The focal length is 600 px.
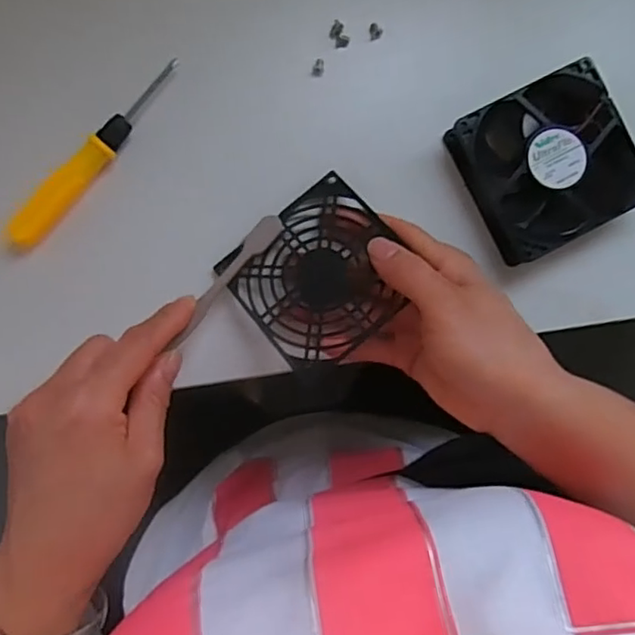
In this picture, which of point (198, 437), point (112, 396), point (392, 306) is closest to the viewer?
point (112, 396)

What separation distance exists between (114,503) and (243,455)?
0.223m

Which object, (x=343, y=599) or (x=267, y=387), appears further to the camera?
(x=267, y=387)

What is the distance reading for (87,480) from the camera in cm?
27.8

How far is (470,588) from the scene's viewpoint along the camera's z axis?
0.243 meters

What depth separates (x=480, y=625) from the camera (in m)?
0.231

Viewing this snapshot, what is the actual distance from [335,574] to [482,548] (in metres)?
0.062

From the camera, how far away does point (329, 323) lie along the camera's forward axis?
13.21 inches

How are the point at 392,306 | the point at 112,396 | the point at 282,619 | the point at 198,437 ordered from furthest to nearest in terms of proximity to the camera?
the point at 198,437, the point at 392,306, the point at 112,396, the point at 282,619

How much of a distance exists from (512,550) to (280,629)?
9.9 centimetres

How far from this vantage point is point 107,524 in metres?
0.284

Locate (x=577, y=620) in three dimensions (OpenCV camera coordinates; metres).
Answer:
(0.098, 0.114, 0.228)

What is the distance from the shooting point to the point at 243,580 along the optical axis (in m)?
0.265

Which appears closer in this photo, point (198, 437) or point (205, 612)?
point (205, 612)

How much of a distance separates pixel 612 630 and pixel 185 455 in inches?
18.97

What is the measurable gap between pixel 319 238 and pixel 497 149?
0.404ft

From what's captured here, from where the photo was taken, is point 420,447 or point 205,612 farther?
point 420,447

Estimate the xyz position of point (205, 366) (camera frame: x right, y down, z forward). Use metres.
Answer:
(-0.065, 0.029, 0.350)

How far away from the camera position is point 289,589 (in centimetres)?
25.3

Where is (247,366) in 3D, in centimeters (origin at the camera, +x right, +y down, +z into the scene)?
(-4.1, 2.9, 35.8)

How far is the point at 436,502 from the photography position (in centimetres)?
29.0

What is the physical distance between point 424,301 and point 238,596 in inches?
6.35

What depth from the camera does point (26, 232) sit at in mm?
337
